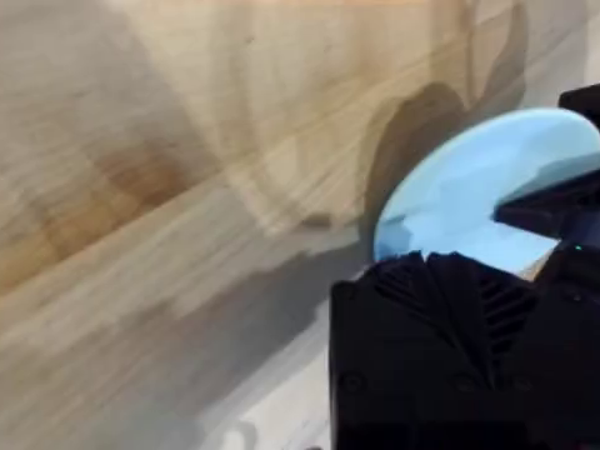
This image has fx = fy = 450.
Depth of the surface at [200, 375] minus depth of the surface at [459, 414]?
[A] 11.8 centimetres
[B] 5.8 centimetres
[B] 5.8 centimetres
